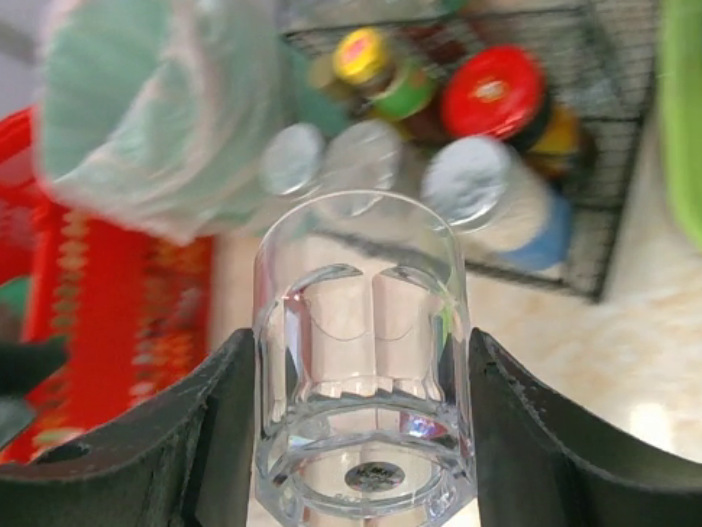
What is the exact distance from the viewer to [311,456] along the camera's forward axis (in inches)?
4.53

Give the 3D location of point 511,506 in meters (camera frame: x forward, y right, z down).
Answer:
(0.097, 0.028, 0.042)

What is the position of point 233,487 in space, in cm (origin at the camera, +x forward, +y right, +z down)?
(10.8, -2.2, 4.2)

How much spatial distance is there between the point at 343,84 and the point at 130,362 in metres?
0.400

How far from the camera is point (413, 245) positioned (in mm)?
141

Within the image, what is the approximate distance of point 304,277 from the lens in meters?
0.134

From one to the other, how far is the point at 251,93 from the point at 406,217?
0.378m

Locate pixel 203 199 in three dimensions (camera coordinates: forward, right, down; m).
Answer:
(0.521, -0.133, -0.058)

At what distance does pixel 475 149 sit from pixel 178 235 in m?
0.351

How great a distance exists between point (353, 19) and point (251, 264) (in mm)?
378

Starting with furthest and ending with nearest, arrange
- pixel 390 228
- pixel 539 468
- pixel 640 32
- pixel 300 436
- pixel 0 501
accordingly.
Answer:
pixel 640 32 > pixel 390 228 > pixel 300 436 > pixel 539 468 > pixel 0 501

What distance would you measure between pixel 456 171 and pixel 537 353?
210 mm

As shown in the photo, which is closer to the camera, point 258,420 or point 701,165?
point 258,420

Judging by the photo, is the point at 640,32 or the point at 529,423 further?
the point at 640,32

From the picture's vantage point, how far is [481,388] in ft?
0.405

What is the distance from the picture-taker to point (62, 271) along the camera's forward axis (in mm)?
585

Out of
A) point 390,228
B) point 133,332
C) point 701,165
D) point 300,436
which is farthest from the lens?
point 133,332

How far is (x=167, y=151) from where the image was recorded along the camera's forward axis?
461mm

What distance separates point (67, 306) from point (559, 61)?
507 mm

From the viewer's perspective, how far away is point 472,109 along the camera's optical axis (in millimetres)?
362

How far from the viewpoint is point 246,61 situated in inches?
19.05

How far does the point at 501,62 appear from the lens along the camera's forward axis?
0.357 meters
